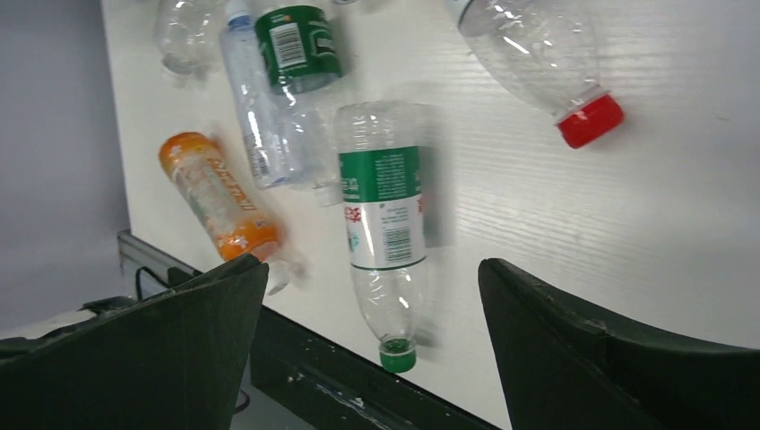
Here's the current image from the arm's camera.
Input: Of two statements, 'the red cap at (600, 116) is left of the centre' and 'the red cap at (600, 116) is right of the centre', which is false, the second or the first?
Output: the first
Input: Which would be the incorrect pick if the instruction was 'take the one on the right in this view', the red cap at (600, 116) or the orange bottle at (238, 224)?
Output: the orange bottle
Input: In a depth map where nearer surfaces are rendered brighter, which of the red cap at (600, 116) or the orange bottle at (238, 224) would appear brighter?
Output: the red cap
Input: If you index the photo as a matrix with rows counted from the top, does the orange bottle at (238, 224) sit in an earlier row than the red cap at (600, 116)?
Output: no
